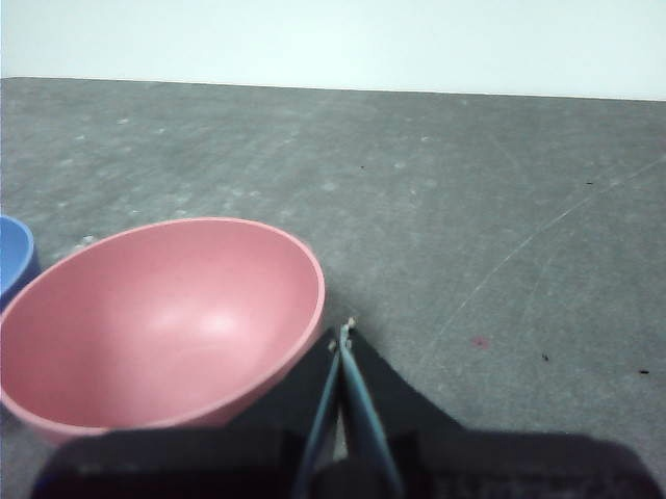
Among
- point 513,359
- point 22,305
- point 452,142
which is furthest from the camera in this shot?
point 452,142

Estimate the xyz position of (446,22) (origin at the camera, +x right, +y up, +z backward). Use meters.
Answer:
(0.149, 0.321, -0.669)

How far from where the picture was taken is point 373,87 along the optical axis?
0.747 m

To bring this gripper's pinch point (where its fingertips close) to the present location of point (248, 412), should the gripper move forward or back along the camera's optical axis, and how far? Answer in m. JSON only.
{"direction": "back", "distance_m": 0.049}

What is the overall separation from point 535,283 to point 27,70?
985 millimetres

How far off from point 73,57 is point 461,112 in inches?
27.56

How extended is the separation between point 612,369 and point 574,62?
1.758ft

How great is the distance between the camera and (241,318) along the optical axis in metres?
0.290

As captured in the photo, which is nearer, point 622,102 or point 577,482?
point 577,482

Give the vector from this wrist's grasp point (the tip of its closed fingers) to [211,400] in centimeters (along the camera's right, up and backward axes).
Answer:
(-7.0, -5.7, -12.2)

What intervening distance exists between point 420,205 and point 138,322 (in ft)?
0.859

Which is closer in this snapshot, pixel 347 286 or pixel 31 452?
pixel 31 452

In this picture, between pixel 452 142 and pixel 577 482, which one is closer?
pixel 577 482

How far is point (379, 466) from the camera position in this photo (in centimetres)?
7.8

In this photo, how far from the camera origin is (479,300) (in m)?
0.322

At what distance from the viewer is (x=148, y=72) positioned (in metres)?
0.832

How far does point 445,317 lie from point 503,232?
0.121m

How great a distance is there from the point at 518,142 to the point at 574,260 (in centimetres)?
23.4

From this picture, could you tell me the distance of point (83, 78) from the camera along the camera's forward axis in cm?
87.1

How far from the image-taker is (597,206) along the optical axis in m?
0.420

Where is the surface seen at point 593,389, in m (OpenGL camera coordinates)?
(0.139, -0.078, -0.259)

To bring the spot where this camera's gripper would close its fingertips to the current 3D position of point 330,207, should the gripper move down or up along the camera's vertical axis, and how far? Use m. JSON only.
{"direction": "up", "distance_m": 0.064}

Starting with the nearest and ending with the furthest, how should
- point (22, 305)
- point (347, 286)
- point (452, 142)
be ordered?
point (22, 305)
point (347, 286)
point (452, 142)

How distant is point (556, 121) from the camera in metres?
0.600

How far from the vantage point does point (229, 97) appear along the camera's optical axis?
0.744 meters

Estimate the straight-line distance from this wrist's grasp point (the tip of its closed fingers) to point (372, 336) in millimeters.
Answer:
169

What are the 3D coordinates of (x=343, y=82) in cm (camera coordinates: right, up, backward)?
(0.4, 26.6, -75.3)
